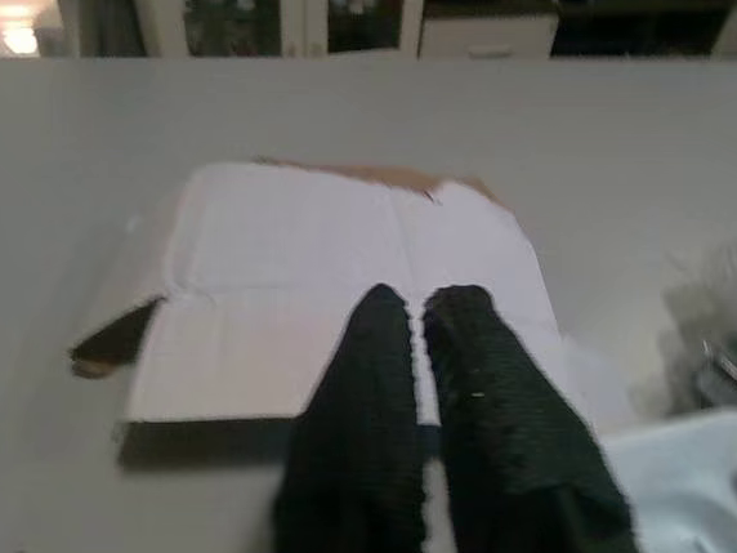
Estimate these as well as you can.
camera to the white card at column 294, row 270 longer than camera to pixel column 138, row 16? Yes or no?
no
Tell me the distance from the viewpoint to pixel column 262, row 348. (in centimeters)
around 17.9 centimeters
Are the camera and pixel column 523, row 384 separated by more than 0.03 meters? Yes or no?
yes
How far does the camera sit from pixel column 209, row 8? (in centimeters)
around 109.2 centimeters
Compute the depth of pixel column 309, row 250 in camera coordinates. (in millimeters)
around 214 millimeters
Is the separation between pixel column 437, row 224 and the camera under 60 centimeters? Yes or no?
yes
